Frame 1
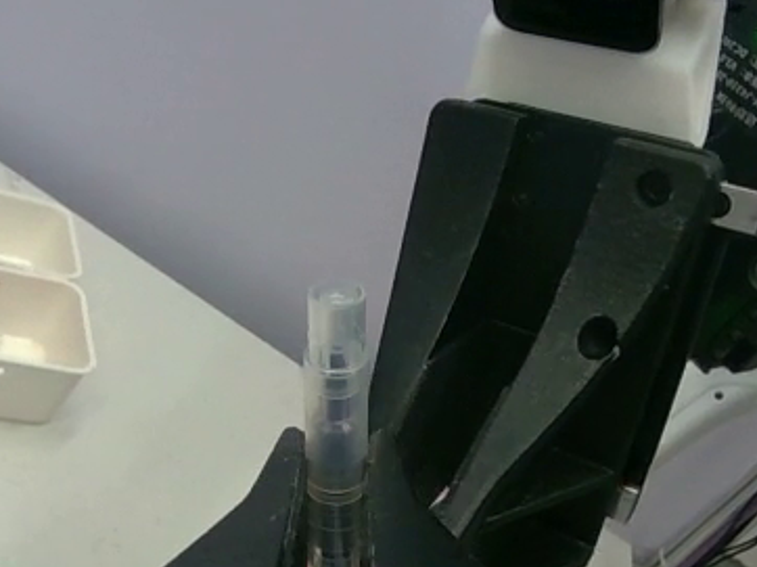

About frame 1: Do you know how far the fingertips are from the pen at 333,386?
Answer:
3.4 cm
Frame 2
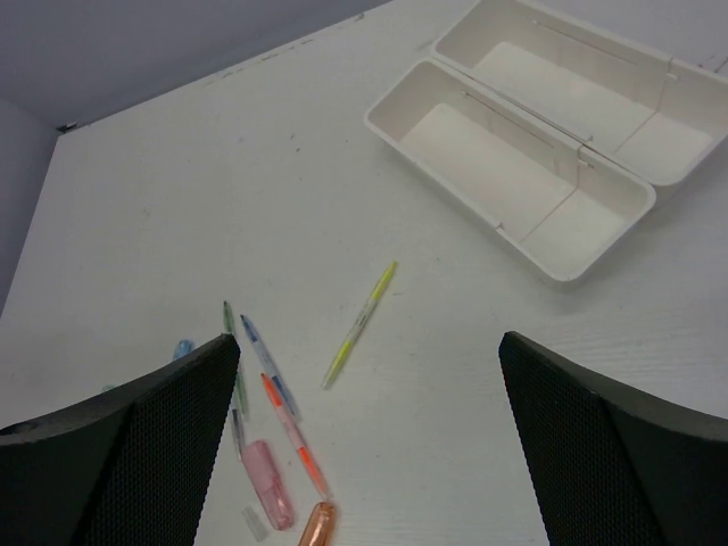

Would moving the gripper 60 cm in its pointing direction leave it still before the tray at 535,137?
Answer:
No
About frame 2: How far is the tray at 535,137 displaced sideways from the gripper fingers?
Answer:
Right by 14.5 cm
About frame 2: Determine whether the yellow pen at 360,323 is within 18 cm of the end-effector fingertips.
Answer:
No
